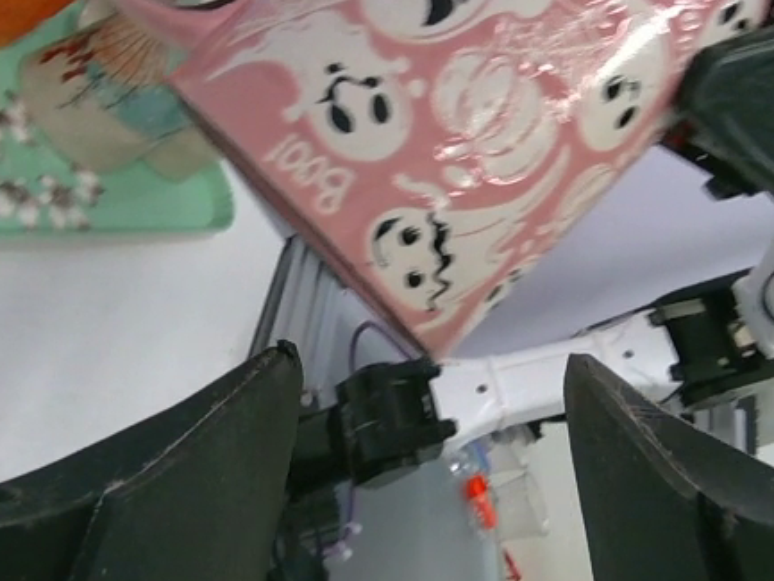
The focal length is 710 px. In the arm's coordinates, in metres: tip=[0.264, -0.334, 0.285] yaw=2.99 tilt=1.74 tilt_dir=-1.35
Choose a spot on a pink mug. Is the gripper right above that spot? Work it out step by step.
Pink mug: at (442, 88)
Spot straight below the gripper: left of the picture
Error right in the picture ~ -0.049 m, after correcting for the viewing angle (in raw pixels, the point is right of the landing spot)
Error up in the picture ~ 0.006 m
Picture right, in the arm's axes = (cos(yaw), sin(yaw)) = (cos(2.99), sin(2.99)) = (-0.989, 0.151)
Picture up, in the arm's axes = (-sin(yaw), cos(yaw)) = (-0.151, -0.989)
Move = error right * picture right + error up * picture up = -0.049 * (-0.989, 0.151) + 0.006 * (-0.151, -0.989) = (0.048, -0.013) m
Goal = tip + move = (0.264, -0.334) + (0.048, -0.013) = (0.312, -0.347) m
Distance to move = sqrt(0.048**2 + (-0.013)**2) = 0.050 m
Lined up (within 0.02 m)? 0.050 >= 0.02, so no
